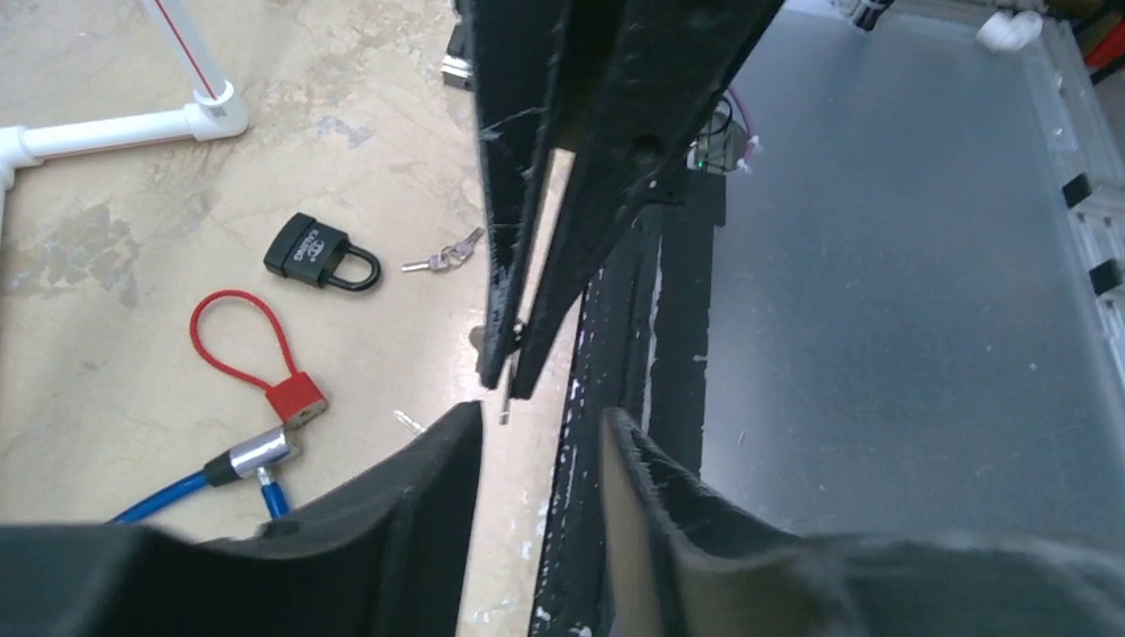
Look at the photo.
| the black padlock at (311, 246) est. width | 5.2 centimetres |
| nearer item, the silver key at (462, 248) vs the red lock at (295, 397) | the red lock |
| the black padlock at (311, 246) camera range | 47.6 centimetres |
